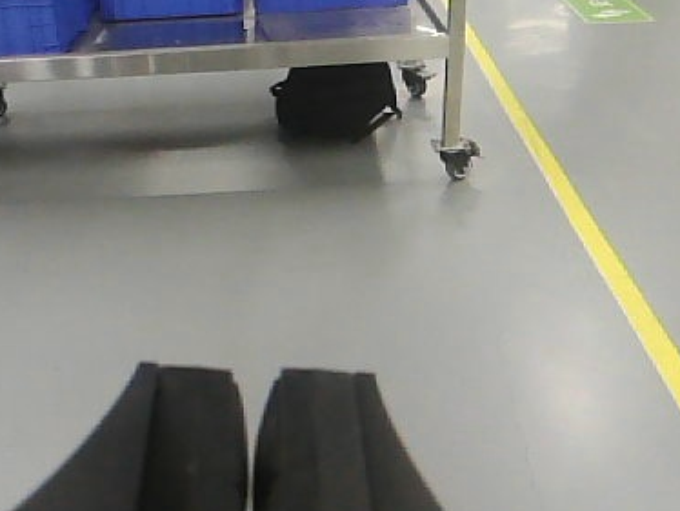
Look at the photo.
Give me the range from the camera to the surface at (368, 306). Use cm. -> 183.7 cm
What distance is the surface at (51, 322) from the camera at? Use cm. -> 177.2 cm
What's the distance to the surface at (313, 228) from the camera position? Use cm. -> 213.6 cm
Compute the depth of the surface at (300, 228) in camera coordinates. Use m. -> 2.135 m
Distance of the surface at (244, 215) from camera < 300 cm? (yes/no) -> Yes
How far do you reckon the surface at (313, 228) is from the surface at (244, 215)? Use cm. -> 18.3 cm
